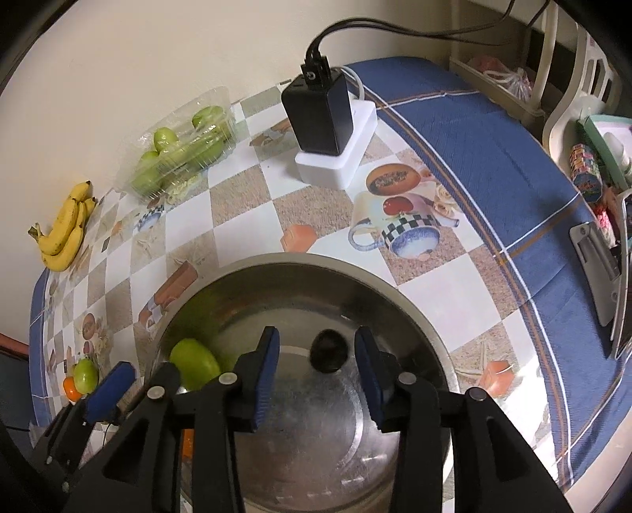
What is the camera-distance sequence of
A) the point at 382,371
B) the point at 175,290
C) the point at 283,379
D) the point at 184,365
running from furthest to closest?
the point at 175,290 > the point at 283,379 > the point at 184,365 > the point at 382,371

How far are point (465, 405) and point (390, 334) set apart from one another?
88mm

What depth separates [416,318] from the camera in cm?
13.1

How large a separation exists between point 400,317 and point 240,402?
0.103 metres

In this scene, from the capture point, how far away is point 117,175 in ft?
0.804

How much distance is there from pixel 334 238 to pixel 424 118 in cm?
20.0

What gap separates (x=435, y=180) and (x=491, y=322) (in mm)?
137

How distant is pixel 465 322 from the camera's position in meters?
0.151

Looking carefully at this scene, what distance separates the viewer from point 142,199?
0.290m

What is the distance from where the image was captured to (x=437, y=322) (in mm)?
156

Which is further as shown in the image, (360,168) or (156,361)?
(360,168)

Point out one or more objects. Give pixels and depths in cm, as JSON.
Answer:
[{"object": "small dark fruit", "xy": [328, 351], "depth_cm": 16.6}, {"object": "steel bowl", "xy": [399, 300], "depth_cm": 13.7}]

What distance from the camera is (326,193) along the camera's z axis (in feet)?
0.708

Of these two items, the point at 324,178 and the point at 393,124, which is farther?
the point at 393,124

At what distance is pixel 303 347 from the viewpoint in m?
0.171

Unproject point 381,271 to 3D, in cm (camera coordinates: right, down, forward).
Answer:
(5.1, 0.0, 17.9)

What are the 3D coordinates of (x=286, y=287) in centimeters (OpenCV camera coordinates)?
(-2.0, 1.1, 17.4)

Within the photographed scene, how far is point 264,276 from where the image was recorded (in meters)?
0.171
